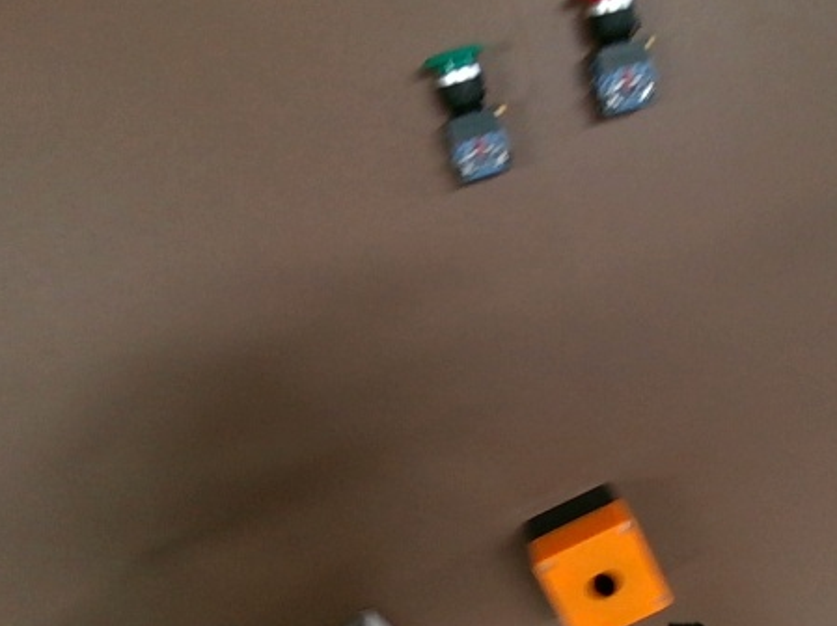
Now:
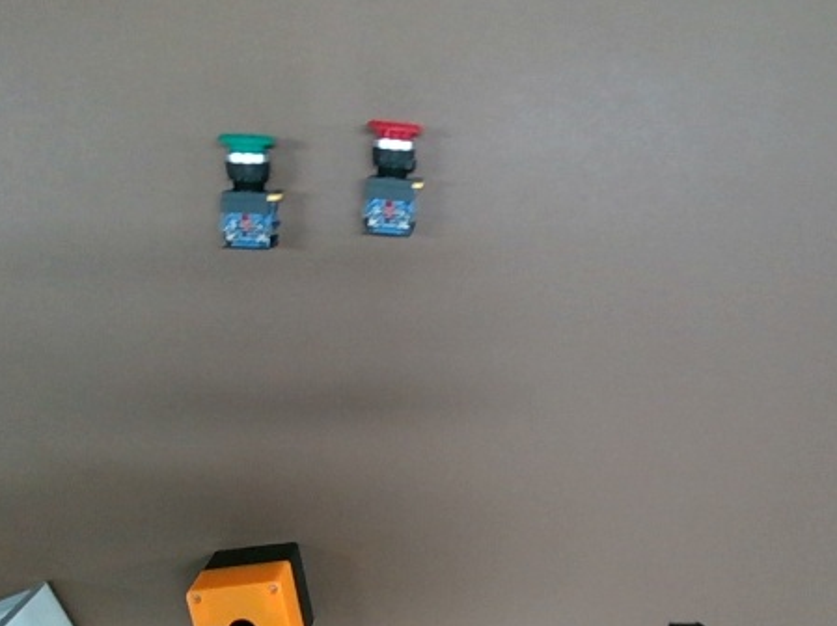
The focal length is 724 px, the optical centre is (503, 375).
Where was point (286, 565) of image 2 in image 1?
[620, 504]
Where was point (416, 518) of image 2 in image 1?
[727, 414]
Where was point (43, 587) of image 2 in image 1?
[369, 615]
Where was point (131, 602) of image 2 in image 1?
[459, 600]
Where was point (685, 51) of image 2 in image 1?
out of view
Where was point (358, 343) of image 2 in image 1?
[623, 244]
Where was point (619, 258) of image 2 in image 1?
out of view
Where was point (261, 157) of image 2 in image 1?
[475, 68]
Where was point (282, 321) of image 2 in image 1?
[537, 247]
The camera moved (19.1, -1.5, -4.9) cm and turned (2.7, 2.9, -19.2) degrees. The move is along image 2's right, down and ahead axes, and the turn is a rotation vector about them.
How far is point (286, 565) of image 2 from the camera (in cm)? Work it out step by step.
In image 1: (620, 504)
Lens distortion: small
Without the rotation = (620, 504) rotated by (-2.7, -2.9, 19.2) degrees = (530, 564)
Disparity in x = 530 - 286 = 244 px
Pixels from centre = 530 - 503 = 27 px
Depth = (focal length * move right - pixels from centre * move ahead) / disparity = (724 * 19.1 - 27 * (-4.9)) / 244 = (13828.4 - (-132.3)) / 244 = 13960.7 / 244 = 57.2 cm
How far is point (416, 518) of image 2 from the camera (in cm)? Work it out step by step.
In image 1: (727, 414)
Lens distortion: small
Without the rotation = (727, 414) rotated by (-2.7, -2.9, 19.2) degrees = (659, 512)
Disparity in x = 659 - 416 = 243 px
Pixels from centre = 659 - 503 = 156 px
Depth = (focal length * move right - pixels from centre * move ahead) / disparity = (724 * 19.1 - 156 * (-4.9)) / 243 = (13828.4 - (-764.4)) / 243 = 14592.8 / 243 = 60.1 cm
